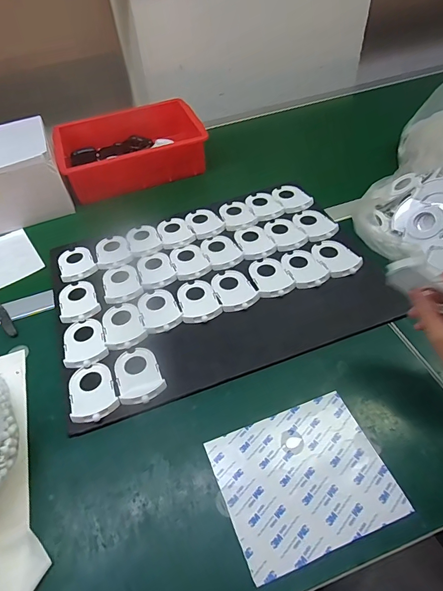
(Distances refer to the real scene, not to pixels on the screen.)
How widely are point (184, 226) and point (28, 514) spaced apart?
0.479m

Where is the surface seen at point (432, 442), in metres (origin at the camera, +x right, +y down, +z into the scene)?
(0.234, 0.163, 0.427)

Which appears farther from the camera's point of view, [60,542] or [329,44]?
[329,44]

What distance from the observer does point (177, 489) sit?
0.407 meters

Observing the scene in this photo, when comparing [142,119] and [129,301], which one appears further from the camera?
[142,119]

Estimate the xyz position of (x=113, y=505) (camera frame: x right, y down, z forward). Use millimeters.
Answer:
(-116, 225, 400)

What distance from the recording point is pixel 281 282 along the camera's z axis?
0.580m

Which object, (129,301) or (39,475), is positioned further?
(129,301)

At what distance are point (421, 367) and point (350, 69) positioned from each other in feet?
3.893

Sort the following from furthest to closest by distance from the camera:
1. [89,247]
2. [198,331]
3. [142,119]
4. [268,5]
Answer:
[268,5], [142,119], [89,247], [198,331]

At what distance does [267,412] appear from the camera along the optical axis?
1.517ft

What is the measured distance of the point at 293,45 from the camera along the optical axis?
121.5cm

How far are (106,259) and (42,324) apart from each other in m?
0.149

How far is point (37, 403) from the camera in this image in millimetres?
482

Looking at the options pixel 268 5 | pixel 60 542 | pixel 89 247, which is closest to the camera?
pixel 60 542

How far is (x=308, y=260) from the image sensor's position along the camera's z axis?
610mm

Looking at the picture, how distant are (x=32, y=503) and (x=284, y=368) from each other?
1.083 feet

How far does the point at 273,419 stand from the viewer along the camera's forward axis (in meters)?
0.453

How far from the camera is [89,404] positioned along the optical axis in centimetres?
46.5

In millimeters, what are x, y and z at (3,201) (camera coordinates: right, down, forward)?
(-401, -171, 688)

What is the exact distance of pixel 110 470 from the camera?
42.4cm

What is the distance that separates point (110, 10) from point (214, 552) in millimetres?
1627

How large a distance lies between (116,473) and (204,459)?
3.95 inches
